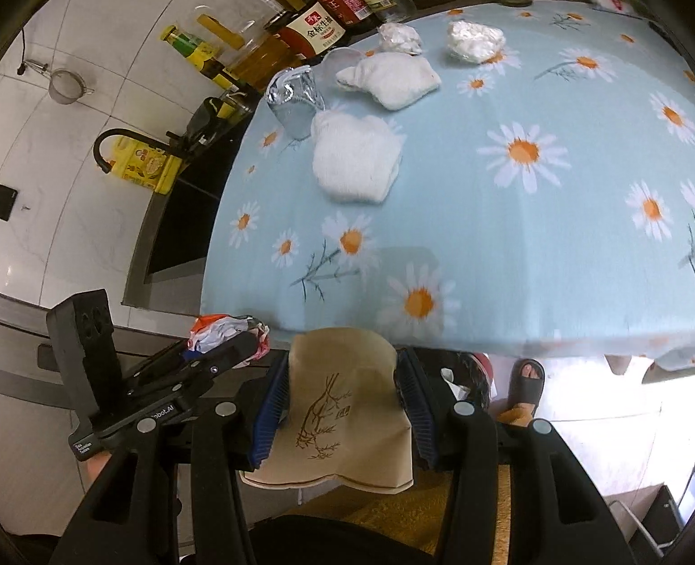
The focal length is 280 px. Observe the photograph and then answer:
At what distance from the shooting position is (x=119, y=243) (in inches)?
22.76

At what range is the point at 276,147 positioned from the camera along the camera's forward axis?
0.33m

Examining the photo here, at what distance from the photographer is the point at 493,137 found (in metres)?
0.16

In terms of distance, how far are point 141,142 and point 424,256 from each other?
834mm

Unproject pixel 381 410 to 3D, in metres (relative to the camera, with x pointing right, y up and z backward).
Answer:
(0.014, -0.051, -0.101)

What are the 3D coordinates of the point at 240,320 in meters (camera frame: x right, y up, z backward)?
(-0.082, -0.029, -0.199)

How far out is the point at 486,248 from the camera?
0.15 m

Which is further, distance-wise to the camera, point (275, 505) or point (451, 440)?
point (275, 505)

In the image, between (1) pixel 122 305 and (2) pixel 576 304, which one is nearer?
(2) pixel 576 304

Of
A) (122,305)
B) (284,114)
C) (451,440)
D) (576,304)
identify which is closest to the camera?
(451,440)

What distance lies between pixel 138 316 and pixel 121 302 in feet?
0.24

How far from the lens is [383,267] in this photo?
19.2cm

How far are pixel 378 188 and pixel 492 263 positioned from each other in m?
0.09

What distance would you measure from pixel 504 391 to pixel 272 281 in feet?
2.94

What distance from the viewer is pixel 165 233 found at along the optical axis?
2.081ft

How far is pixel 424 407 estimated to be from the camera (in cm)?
7.8

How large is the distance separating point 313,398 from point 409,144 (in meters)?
0.20

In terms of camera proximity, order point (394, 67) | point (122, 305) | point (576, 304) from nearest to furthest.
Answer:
1. point (576, 304)
2. point (394, 67)
3. point (122, 305)

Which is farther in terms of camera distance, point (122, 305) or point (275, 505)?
point (275, 505)

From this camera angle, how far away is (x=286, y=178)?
0.29m

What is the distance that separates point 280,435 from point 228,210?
336 millimetres

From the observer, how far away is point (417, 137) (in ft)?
0.66

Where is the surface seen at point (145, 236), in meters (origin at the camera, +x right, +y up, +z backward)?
(-0.577, 0.136, -0.625)
